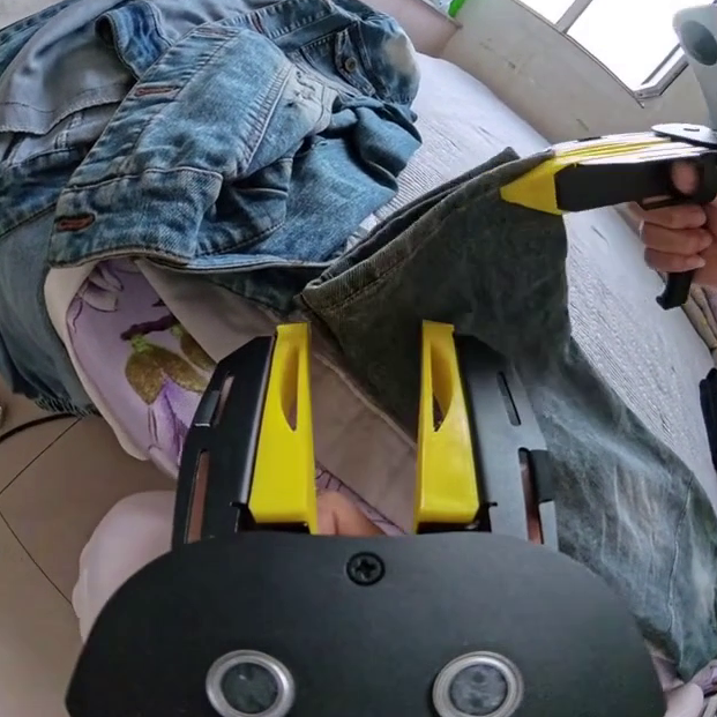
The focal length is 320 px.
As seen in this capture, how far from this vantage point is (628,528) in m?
0.260

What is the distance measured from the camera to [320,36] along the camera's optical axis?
0.367 meters

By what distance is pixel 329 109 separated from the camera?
30.2cm

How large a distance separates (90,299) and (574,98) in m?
2.657

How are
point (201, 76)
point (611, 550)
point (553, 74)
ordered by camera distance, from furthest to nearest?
point (553, 74), point (611, 550), point (201, 76)

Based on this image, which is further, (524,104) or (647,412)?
(524,104)

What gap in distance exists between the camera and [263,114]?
7.99 inches

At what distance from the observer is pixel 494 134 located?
3.003 ft

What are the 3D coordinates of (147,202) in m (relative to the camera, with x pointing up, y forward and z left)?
(0.084, 0.148, 0.122)

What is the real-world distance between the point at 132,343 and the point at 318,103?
0.908 feet

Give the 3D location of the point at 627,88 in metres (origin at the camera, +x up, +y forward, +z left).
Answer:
(1.737, 1.179, -1.820)

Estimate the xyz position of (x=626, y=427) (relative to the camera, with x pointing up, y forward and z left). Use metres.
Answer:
(-0.100, 0.324, -0.336)

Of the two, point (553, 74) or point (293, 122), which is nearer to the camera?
point (293, 122)

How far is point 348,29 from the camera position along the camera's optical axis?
0.373 m

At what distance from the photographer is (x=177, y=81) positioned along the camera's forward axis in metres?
0.188

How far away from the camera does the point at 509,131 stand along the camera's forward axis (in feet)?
3.619

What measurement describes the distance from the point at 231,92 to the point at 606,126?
8.525 feet

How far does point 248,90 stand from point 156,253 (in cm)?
17.3

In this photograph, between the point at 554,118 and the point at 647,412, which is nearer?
the point at 647,412

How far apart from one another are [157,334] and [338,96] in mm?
395

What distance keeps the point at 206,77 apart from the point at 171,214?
6.43 inches

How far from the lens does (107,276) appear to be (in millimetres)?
207

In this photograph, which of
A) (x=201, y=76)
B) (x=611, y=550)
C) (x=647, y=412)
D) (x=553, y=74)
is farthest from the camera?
(x=553, y=74)
